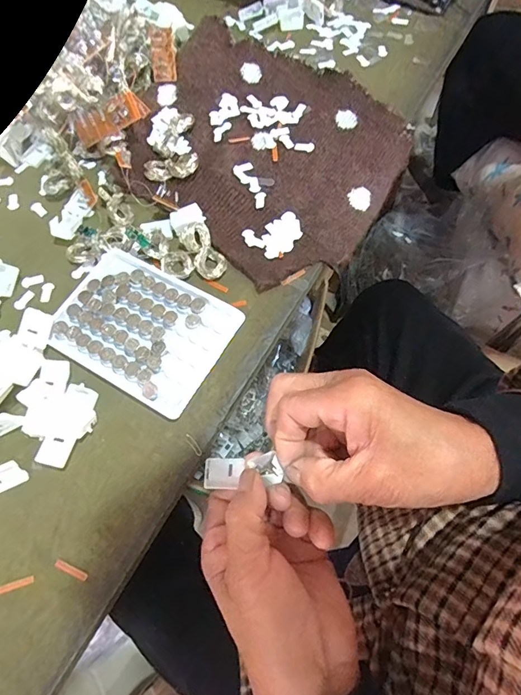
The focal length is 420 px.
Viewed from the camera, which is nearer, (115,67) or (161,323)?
(161,323)

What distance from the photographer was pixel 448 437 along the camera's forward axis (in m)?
0.222

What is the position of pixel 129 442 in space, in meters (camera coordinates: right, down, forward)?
(-0.089, 0.065, 0.284)

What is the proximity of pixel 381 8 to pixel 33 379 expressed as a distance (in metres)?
0.531

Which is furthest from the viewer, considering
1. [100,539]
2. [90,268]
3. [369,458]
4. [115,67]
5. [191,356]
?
[115,67]

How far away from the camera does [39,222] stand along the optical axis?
14.42 inches

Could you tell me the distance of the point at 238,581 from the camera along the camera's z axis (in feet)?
0.729

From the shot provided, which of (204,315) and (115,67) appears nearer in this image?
(204,315)

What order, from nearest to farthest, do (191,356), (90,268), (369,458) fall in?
(369,458), (191,356), (90,268)

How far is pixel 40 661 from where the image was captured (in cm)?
23.7

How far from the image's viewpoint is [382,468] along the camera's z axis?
220 millimetres

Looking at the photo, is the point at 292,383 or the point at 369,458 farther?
the point at 292,383

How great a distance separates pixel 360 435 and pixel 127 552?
16.1cm

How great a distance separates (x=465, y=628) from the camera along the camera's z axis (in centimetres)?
23.5

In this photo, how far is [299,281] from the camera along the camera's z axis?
1.074ft

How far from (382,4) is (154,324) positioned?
459 mm

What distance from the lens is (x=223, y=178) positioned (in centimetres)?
36.7

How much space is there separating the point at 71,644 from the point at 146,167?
13.96 inches

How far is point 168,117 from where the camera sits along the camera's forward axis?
1.320 ft

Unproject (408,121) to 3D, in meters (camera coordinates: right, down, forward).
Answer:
(0.136, -0.207, 0.382)

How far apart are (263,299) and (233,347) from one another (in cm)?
4.6

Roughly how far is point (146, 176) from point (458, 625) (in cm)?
40.0

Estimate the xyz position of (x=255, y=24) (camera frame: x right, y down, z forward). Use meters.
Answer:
(-0.005, -0.358, 0.461)
